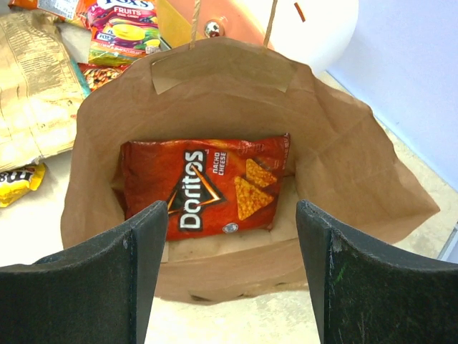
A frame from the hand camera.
the paper bag located at [343, 143] L-R distance from jaws: right by 13 centimetres
distance camera to the paper bag located at [343, 143]: 33 centimetres
